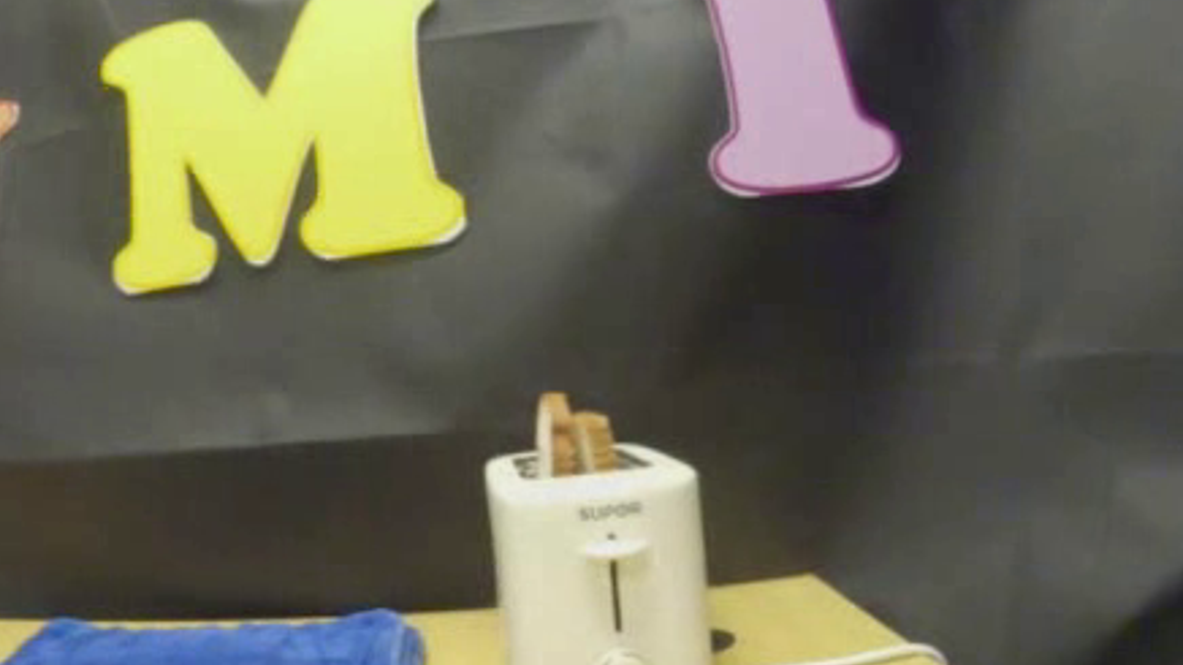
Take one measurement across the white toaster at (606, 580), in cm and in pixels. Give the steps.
True span: about 12.5 cm
Edges: (497, 592), (704, 571)
Span in pixels = sqrt((704 - 497)^2 + (592 - 571)^2) = 208 px
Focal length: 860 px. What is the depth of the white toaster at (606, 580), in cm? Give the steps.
Distance = focal length * true span / span in pixels = 860 * 12.5 / 208 = 51.7 cm
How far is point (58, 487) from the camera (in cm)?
79.8
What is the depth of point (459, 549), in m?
0.75
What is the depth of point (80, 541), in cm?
80.0
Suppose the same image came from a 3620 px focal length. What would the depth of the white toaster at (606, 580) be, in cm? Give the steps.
Distance = focal length * true span / span in pixels = 3620 * 12.5 / 208 = 217.5 cm
